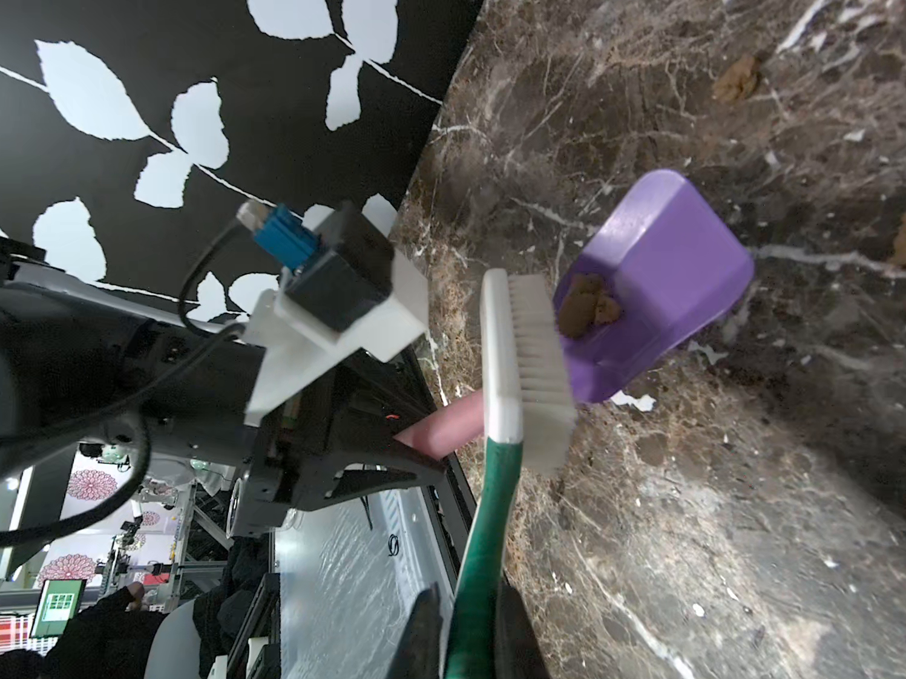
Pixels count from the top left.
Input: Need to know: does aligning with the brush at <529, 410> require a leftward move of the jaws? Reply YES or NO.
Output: NO
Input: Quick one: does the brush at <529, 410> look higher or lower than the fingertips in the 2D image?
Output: higher
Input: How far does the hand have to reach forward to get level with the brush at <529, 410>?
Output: 0.045 metres
